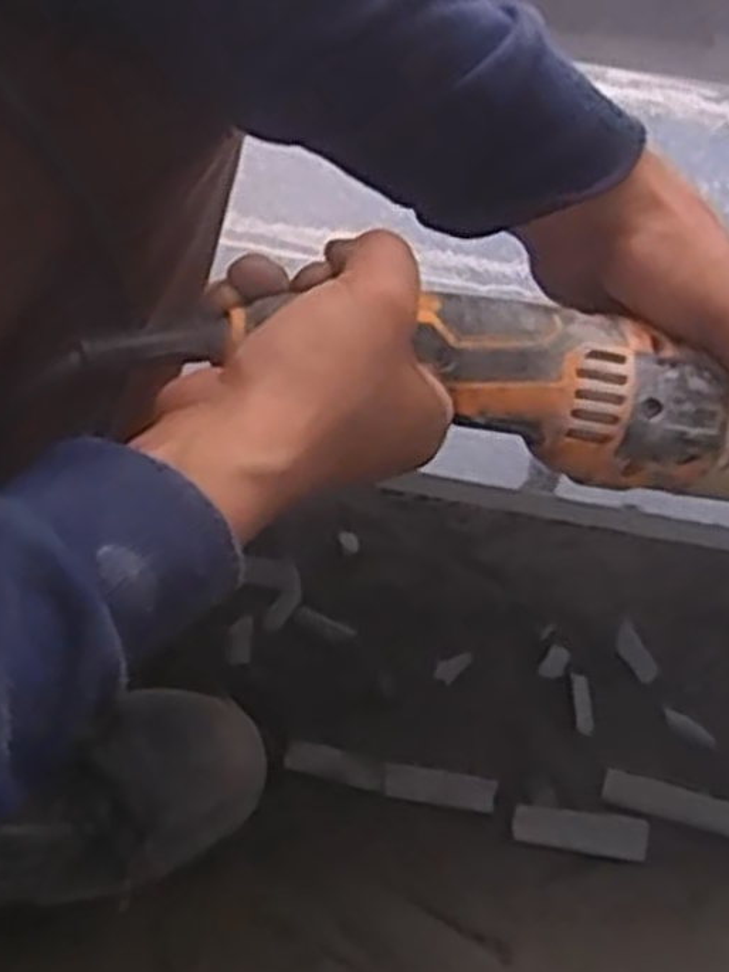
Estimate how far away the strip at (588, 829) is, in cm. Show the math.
Edges: (512, 819), (648, 842)
Physical size ≈ 8.0 cm
Size in the image = √((648 − 512)² + (842 − 819)²) = 138 px
Focal length ≈ 1120 px
Depth = focal length × physical size ÷ size in the image = 1120 × 8.0 ÷ 138 = 64.9 cm
